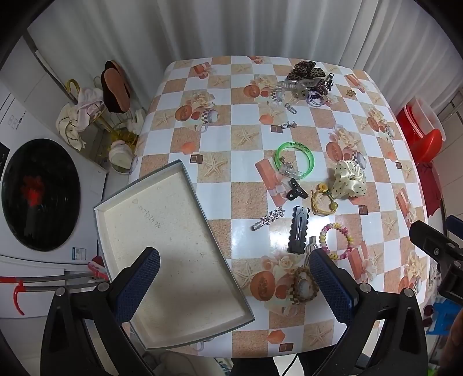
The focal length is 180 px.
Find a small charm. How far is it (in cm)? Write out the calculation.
Pixel: (272, 216)
Endpoints: (252, 229), (283, 209)
Apparent size = sqrt((283 - 252)**2 + (229 - 209)**2) = 37 px
Real size ~ 6.4 cm
Distance = focal length * real size / apparent size = 180 * 6.4 / 37 = 31.1 cm
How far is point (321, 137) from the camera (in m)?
0.34
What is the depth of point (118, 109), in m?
0.61
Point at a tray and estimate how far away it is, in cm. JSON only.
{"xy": [193, 300], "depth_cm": 25.6}
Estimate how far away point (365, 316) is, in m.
0.04
